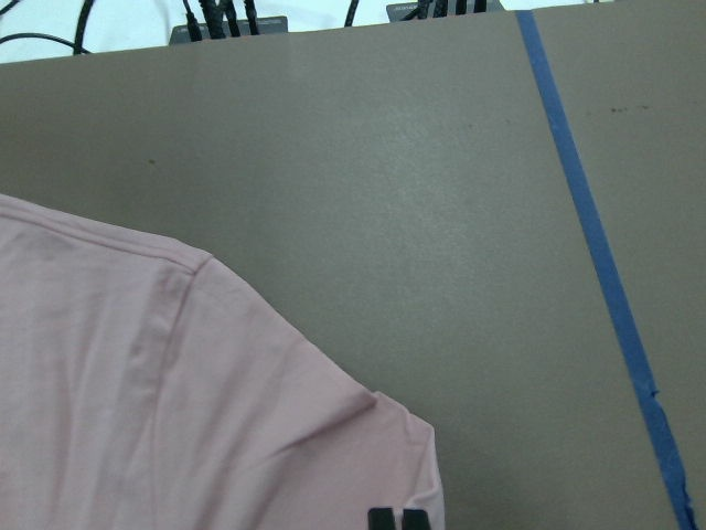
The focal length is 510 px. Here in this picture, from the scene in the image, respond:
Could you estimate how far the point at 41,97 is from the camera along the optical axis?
11.07 inches

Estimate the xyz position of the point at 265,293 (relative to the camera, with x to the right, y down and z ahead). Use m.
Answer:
(-0.042, 0.014, 0.238)

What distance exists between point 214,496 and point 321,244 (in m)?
0.118

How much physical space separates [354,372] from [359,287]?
1.56 inches

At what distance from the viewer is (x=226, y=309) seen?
234 millimetres

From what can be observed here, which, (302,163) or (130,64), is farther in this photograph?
(130,64)

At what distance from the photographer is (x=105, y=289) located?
0.781 ft

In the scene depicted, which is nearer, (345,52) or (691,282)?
(691,282)

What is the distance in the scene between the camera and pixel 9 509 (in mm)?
203

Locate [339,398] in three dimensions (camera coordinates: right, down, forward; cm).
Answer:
(-0.7, 5.8, 21.9)

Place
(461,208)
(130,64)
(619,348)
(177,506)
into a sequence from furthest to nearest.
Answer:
(130,64), (461,208), (619,348), (177,506)

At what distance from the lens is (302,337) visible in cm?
23.0

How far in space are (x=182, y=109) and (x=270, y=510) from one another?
20.6 centimetres

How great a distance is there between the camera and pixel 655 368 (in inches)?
8.81

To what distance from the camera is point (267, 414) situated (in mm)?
217

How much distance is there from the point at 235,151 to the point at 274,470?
0.158m

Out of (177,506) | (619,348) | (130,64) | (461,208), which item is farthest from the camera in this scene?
(130,64)

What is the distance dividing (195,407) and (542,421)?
147mm

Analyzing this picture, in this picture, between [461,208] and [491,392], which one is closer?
[491,392]

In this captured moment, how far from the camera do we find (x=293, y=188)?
25.9 cm

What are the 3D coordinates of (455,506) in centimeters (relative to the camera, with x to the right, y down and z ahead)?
(4.0, 9.7, 20.3)

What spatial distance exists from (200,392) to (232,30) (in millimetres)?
280

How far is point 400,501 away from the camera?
0.668ft
